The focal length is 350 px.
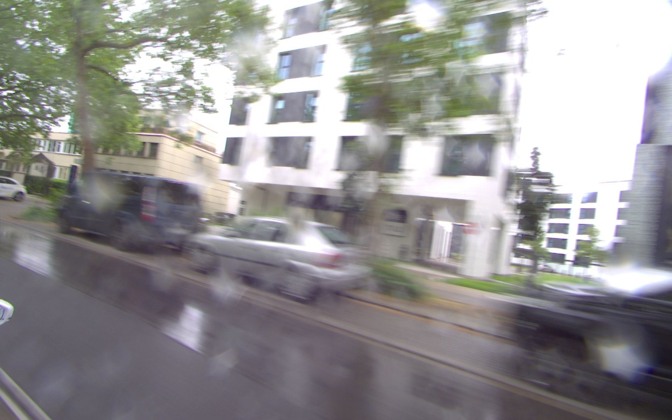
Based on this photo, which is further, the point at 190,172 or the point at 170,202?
the point at 190,172

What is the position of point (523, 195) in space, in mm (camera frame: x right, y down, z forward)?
(6823, -828, 12679)

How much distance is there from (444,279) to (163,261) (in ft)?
32.7

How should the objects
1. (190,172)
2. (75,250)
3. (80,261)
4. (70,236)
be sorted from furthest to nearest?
(190,172) → (70,236) → (75,250) → (80,261)

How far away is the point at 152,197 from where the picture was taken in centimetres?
870

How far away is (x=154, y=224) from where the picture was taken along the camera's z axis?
28.6 ft

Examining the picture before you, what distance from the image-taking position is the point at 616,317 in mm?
3610

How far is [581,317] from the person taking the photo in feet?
12.2

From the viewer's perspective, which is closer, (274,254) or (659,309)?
(659,309)

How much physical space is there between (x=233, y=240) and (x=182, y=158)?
30.2 m

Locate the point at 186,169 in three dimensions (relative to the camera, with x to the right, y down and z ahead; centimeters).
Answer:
(-1506, -482, 3432)

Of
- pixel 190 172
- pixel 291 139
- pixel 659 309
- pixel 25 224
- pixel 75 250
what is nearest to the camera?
pixel 659 309

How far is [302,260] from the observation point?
6.22m

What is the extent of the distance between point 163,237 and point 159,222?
401 mm

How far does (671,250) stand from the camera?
1327 cm

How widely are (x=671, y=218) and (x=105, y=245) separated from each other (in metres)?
19.9

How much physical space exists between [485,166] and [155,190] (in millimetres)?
14654

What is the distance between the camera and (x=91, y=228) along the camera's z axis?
9.80m

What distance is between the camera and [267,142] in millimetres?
25463

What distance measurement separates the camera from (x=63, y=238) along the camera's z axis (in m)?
9.75

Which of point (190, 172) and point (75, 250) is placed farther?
point (190, 172)

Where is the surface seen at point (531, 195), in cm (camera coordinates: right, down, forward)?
(716, -85, 1274)

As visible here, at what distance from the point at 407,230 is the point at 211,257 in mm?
16038
